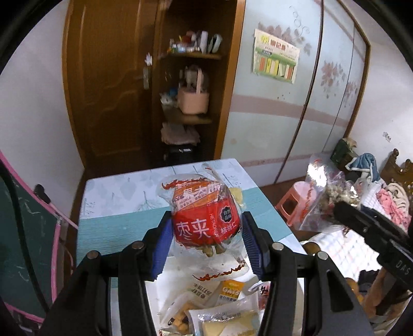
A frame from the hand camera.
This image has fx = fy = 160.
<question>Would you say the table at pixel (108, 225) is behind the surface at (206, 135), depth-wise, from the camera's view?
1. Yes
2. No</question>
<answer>2</answer>
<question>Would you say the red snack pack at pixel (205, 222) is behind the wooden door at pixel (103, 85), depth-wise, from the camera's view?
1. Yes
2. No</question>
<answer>2</answer>
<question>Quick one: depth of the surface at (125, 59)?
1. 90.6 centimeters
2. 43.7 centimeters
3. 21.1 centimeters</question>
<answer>1</answer>
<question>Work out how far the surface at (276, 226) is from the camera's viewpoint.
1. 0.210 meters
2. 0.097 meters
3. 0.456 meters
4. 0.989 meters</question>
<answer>3</answer>
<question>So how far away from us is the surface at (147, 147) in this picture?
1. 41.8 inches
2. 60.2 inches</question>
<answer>2</answer>
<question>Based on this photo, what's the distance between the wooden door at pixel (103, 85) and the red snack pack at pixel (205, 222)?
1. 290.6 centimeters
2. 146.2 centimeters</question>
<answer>2</answer>
